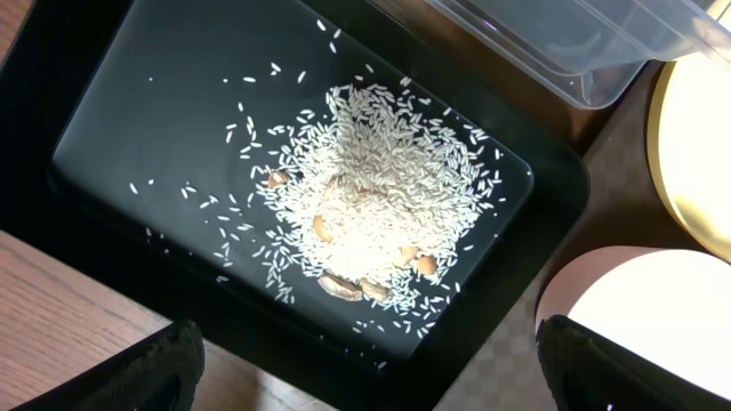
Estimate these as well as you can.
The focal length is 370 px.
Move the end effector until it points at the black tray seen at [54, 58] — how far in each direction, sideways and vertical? 6.0 inches left, 2.3 inches up
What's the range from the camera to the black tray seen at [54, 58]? 7.1 inches
